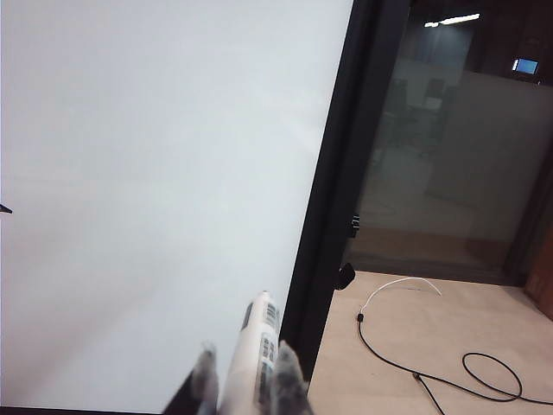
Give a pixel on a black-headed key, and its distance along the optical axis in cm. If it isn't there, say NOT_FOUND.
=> NOT_FOUND
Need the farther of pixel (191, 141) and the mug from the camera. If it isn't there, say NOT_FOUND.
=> NOT_FOUND
